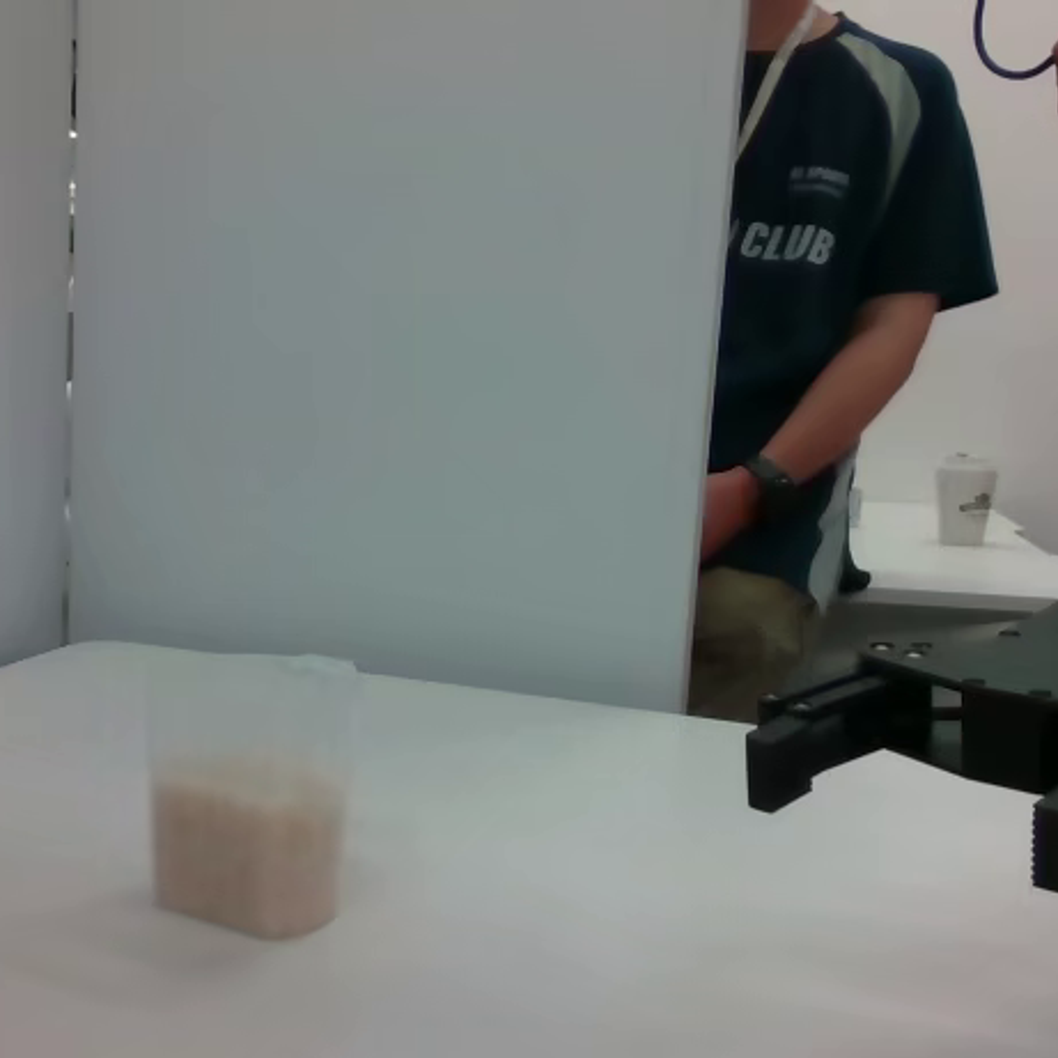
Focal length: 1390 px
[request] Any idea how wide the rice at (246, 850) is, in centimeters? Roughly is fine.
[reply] That'd be about 6cm.
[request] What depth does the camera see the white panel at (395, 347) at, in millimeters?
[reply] About 796mm.
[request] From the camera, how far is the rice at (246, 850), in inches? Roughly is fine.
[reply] It's about 17in away.
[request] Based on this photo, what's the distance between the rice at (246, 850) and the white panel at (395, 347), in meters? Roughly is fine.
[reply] They're about 0.42m apart.
